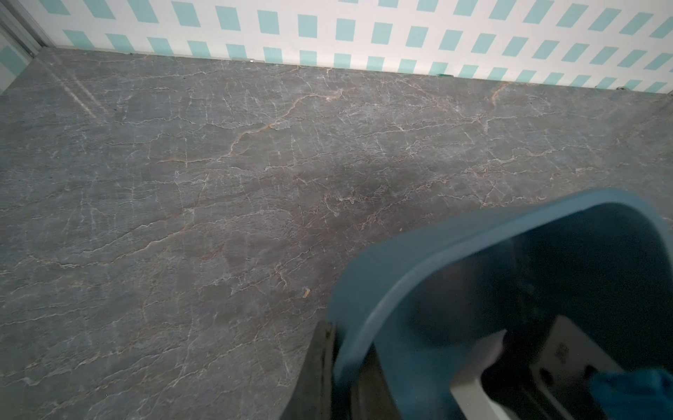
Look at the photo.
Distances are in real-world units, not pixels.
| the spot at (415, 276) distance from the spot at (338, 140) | 27.0 cm. |
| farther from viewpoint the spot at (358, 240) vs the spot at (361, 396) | The spot at (358, 240). |
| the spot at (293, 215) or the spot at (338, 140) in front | The spot at (293, 215). |
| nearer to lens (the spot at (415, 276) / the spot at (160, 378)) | The spot at (415, 276). |
